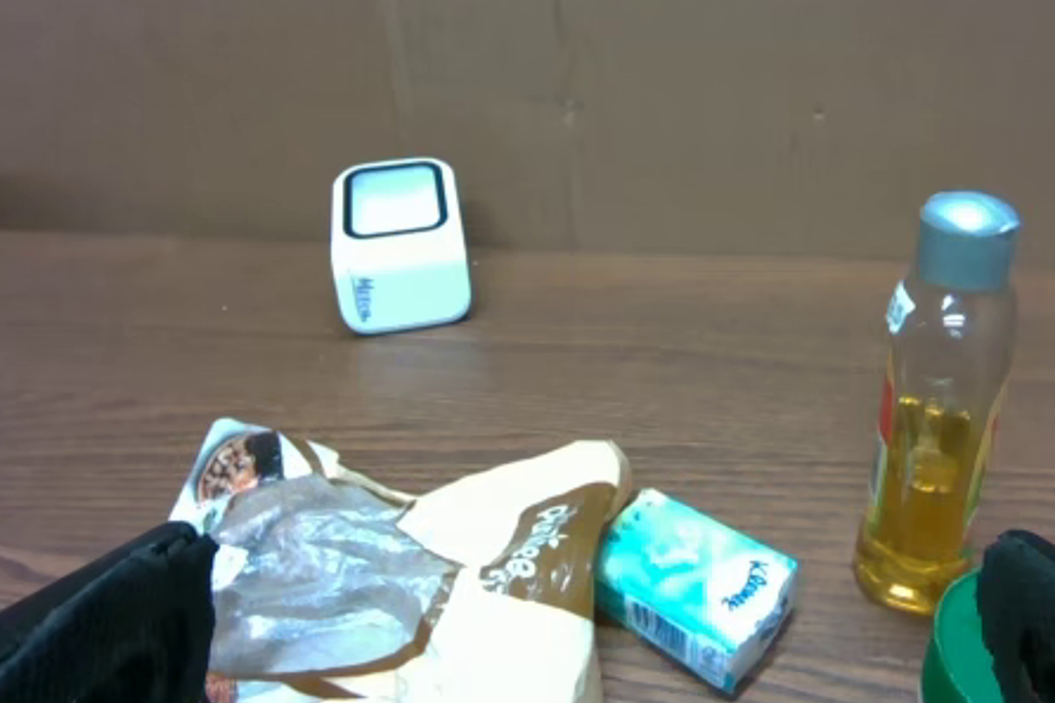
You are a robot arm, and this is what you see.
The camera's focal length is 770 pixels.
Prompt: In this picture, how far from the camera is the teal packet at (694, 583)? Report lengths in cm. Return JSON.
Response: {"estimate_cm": 29.4}

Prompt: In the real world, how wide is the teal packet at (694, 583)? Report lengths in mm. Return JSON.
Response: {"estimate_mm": 74}

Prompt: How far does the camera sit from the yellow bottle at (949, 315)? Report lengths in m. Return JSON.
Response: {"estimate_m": 0.261}

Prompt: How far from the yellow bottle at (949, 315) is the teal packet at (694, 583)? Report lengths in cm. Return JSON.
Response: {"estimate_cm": 13.7}

